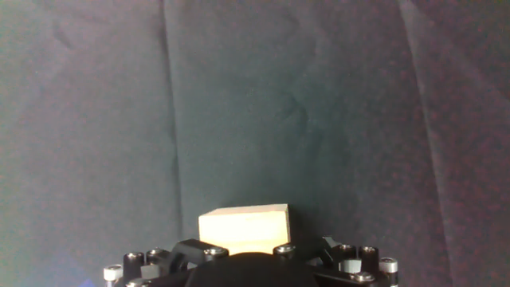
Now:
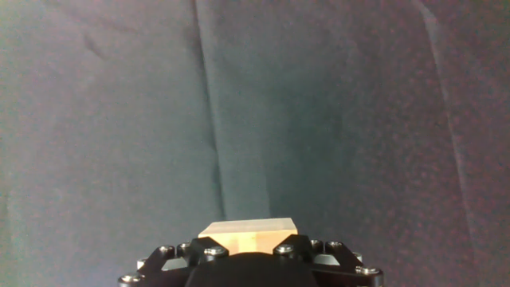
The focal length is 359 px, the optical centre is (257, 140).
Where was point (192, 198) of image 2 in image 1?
[149, 191]
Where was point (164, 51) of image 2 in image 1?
[129, 40]
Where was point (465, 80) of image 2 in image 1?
[444, 71]
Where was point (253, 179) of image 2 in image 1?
[212, 173]
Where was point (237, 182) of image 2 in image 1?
[196, 176]
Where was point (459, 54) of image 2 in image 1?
[438, 44]
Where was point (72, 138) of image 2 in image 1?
[37, 126]
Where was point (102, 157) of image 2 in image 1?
[63, 146]
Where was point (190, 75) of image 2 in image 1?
[154, 64]
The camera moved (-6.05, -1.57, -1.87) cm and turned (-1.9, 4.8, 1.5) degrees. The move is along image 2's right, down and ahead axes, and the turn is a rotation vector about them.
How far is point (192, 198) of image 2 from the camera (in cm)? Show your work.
Same point in image 1: (149, 191)
Lens distortion: small
With the camera's turn undone = (149, 191) rotated by (1.9, -4.8, -1.5) degrees = (117, 183)
Shift in x = 117 - 192 = -75 px
Pixels from centre = 117 - 257 = -140 px
Depth = (focal length × move right - pixels from centre × move ahead) / shift = (359 × (-6.05) - (-140) × (-1.87)) / (-75) = (-2171.95 - 261.8) / (-75) = -2433.75 / (-75) = 32.5 cm
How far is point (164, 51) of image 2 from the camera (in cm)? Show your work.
Same point in image 1: (129, 40)
Lens distortion: small
With the camera's turn undone = (129, 40) rotated by (1.9, -4.8, -1.5) degrees = (90, 27)
Shift in x = 90 - 164 = -74 px
Pixels from centre = 90 - 257 = -167 px
Depth = (focal length × move right - pixels from centre × move ahead) / shift = (359 × (-6.05) - (-167) × (-1.87)) / (-74) = (-2171.95 - 312.29) / (-74) = -2484.24 / (-74) = 33.6 cm
